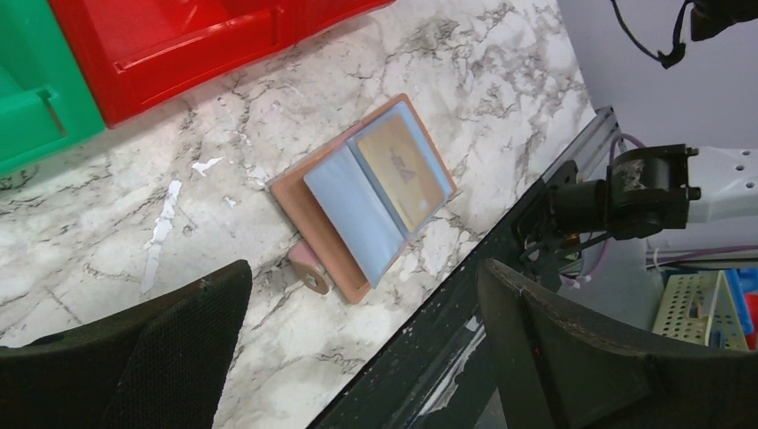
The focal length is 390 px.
> If the camera wanted to lean toward the red bin @ <151, 57>, which way would it lean, right or left?
(a) left (b) right
(a)
> To get the red bin @ <151, 57> out of the picture by the shortest sideways route, do I slide it right or left?
(a) right (b) left
(b)
> To make the centring error on the green bin @ <51, 120> worse, should the camera be rotated right or left?
(a) right (b) left
(a)
